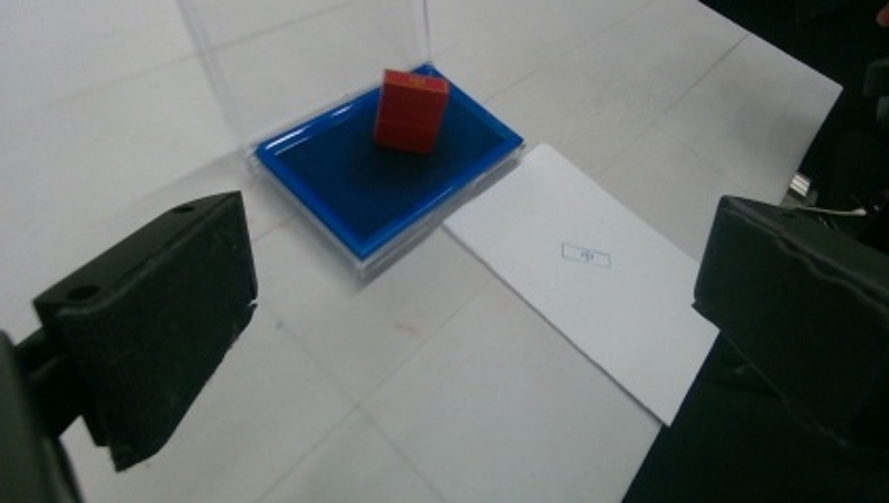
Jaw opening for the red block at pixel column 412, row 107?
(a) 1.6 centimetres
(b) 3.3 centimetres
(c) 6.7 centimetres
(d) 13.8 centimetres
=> (b)
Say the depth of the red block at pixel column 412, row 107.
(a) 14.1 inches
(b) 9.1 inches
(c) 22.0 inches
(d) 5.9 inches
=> (b)
